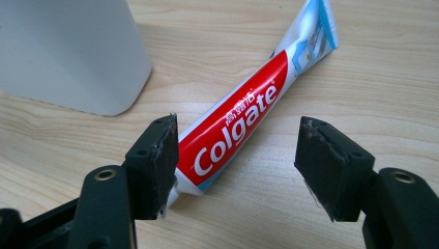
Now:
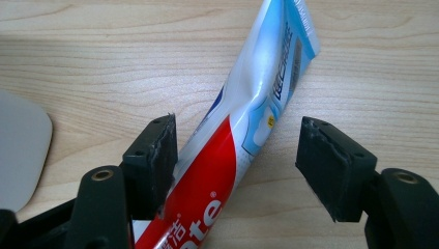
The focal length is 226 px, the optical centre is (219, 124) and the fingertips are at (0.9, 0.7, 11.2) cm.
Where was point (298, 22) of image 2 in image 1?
[326, 19]
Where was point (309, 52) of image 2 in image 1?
[331, 43]
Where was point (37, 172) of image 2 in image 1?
[136, 94]
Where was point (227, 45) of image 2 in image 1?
[275, 38]
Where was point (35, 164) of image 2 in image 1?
[135, 90]
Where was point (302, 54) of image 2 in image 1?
[327, 41]
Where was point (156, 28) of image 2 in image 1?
[228, 25]
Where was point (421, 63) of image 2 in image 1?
[410, 58]
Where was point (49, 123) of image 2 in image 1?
[150, 68]
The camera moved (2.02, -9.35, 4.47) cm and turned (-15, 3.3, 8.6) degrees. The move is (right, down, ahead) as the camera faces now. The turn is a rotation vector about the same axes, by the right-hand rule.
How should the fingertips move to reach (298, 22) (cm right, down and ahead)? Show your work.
Same point in image 1: (326, 19)
Lens distortion: small
Without the rotation = (326, 19) rotated by (15, -3.3, -8.6) degrees = (305, -78)
Parallax in y = -78 - 22 = -100 px
Pixels from centre = -78 - 124 = -202 px
Depth = (focal length × move down - pixels from centre × move ahead) / parallax = (226 × (-9.35) - (-202) × 4.47) / (-100) = (-2113.1 - (-902.94)) / (-100) = -1210.16 / (-100) = 12.1 cm
Right of the camera = (x - centre x) × depth / focal length = (298 - 219) × 12.1 / 226 = 4.2 cm
Down from the camera = (y - centre y) × depth / focal length = (22 - 124) × 12.1 / 226 = -5.5 cm
Offset = (right, down, depth) - fingertips = (4.2, -5.5, 12.1) - (0.9, 0.7, 11.2) = (3.3, -6.2, 0.9) cm
Would closing now pinch that exact spot? no
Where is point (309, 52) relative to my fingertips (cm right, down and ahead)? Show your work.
Same point in image 1: (331, 43)
Lens distortion: small
Without the rotation = (331, 43) rotated by (15, -3.3, -8.6) degrees = (311, -47)
Parallax in y = -47 - 52 = -99 px
Pixels from centre = -47 - 124 = -171 px
Depth = (focal length × move down - pixels from centre × move ahead) / parallax = (226 × (-9.35) - (-171) × 4.47) / (-99) = (-2113.1 - (-764.37)) / (-99) = -1348.73 / (-99) = 13.6 cm
Right of the camera = (x - centre x) × depth / focal length = (309 - 219) × 13.6 / 226 = 5.4 cm
Down from the camera = (y - centre y) × depth / focal length = (52 - 124) × 13.6 / 226 = -4.3 cm
Offset = (right, down, depth) - fingertips = (5.4, -4.3, 13.6) - (0.9, 0.7, 11.2) = (4.5, -5.0, 2.4) cm
Would closing now pinch that exact spot? no
